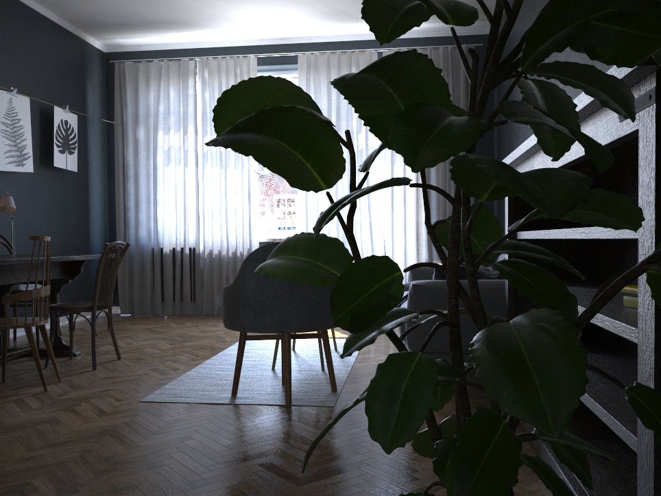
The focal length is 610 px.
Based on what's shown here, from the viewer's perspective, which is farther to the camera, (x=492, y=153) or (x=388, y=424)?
(x=492, y=153)

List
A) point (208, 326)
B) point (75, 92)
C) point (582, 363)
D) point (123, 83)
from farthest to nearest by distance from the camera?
1. point (123, 83)
2. point (75, 92)
3. point (208, 326)
4. point (582, 363)

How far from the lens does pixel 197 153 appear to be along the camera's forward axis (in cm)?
658

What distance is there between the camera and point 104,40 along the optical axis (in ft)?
21.8

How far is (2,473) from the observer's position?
216cm

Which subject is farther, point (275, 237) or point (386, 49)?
point (275, 237)

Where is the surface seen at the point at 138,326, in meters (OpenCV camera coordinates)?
(-1.83, 0.75, 5.81)

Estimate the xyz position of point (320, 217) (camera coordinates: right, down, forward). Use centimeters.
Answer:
(-1, -4, 83)

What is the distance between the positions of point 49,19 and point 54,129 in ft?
3.56

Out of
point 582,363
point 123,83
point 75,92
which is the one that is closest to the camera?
point 582,363

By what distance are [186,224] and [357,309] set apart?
598cm

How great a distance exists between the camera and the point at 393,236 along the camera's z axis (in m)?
6.30

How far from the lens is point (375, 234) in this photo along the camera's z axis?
6.29 meters

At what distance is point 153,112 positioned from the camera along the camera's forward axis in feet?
21.8

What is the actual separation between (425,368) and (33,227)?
5.59m

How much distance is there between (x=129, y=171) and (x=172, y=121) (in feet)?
2.39

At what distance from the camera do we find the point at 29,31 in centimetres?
556

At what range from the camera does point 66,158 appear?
5925 mm

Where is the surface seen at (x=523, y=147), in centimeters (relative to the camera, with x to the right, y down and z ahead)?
(71, -37, 225)

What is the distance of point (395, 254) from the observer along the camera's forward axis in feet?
20.7

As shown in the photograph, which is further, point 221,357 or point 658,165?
point 221,357

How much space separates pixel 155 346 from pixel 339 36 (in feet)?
12.5

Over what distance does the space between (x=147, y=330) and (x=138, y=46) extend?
329 centimetres
